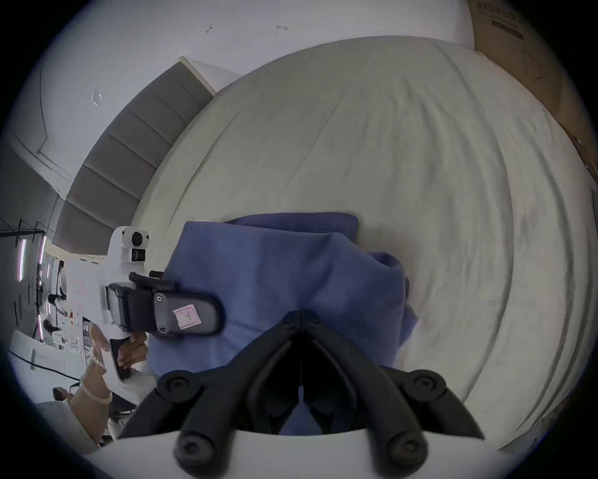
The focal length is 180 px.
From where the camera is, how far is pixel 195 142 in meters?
0.422

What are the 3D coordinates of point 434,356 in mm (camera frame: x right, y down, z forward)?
(92, 80, 80)

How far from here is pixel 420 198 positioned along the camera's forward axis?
121 millimetres

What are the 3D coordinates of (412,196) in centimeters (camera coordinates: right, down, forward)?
(9.4, -3.6, 12.5)

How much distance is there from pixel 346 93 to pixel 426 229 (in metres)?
0.248

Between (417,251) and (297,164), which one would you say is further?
(297,164)

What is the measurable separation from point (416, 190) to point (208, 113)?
0.764 metres

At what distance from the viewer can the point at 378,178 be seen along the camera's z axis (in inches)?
5.63

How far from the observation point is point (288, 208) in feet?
0.566

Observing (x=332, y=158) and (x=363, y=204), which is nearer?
(x=363, y=204)

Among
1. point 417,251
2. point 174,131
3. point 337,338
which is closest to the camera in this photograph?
point 337,338

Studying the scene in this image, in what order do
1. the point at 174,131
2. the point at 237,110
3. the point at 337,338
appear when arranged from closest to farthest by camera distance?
the point at 337,338 → the point at 237,110 → the point at 174,131

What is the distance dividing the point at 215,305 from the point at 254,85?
655 mm

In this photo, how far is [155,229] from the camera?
1.041 feet

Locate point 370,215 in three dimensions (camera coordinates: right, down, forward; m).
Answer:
(0.058, -0.019, 0.135)

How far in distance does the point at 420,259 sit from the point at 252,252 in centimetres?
12.9

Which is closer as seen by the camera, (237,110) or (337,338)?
(337,338)

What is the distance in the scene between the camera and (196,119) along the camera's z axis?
61.6 centimetres

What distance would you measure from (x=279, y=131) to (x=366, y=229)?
204 millimetres

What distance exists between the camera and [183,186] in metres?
0.319

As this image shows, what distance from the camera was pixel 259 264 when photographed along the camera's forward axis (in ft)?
0.447

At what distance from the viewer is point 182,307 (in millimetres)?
121

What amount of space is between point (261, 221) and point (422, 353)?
0.586 feet
